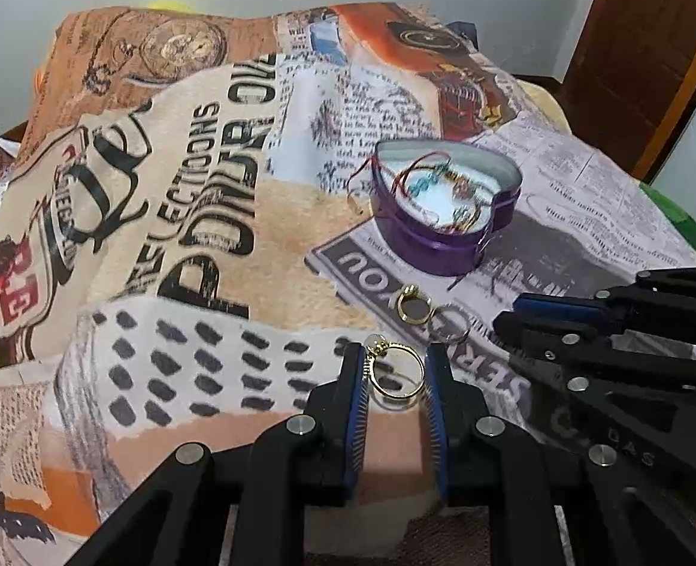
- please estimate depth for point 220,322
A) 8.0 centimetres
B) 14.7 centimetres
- B
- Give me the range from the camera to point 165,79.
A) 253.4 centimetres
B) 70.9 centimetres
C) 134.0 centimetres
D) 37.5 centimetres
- D
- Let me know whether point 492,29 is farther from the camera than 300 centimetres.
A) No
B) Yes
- A
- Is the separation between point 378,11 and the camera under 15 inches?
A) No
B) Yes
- A
